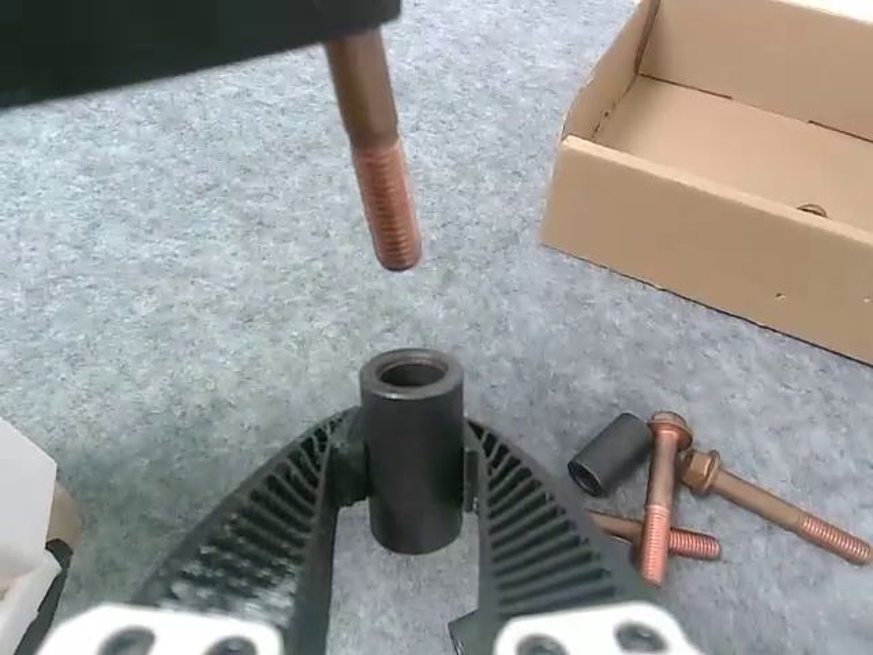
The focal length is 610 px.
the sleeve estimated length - 42 millimetres.
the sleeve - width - 18 millimetres.
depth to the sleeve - 114 millimetres.
